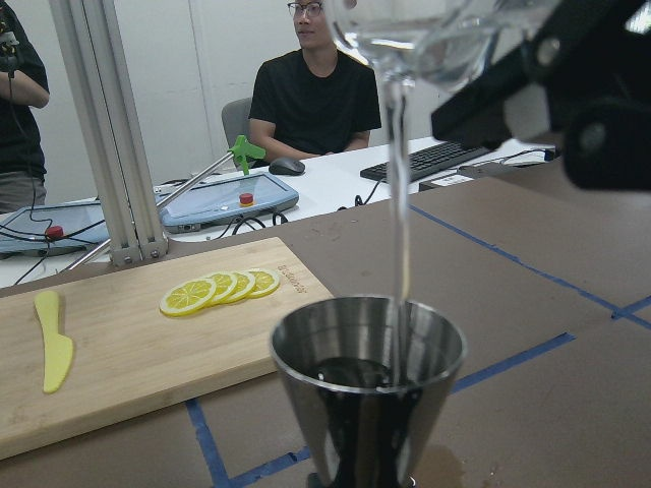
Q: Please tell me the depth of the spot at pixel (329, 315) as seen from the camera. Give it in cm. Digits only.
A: 14.2
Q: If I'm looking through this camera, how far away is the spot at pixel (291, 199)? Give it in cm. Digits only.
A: 104.4
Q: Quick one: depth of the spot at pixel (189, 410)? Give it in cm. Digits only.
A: 37.0
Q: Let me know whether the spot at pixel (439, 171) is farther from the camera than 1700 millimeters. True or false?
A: false
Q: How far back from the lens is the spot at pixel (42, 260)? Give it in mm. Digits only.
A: 882
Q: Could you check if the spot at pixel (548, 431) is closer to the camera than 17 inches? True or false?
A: true
